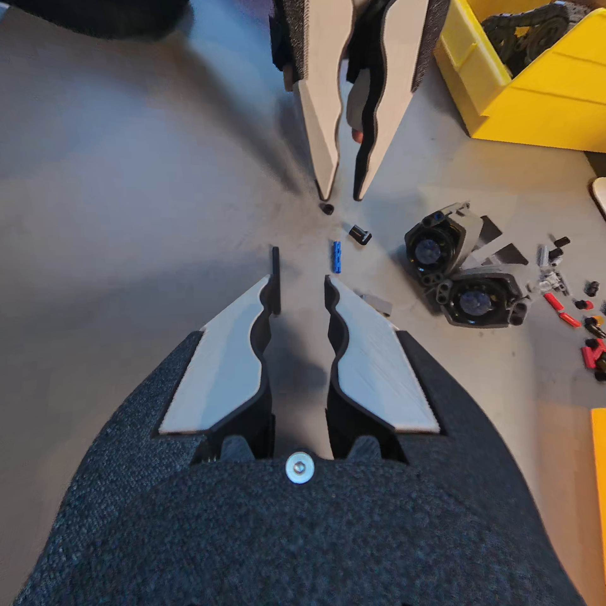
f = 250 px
shallower of the surface at [368, 276] and the surface at [246, 383] = the surface at [246, 383]
the surface at [465, 274] or the surface at [309, 201] farther away = the surface at [309, 201]
the surface at [322, 203] distance from viewpoint = 19.8 centimeters
viewer distance to the surface at [100, 276] = 14.6 centimeters
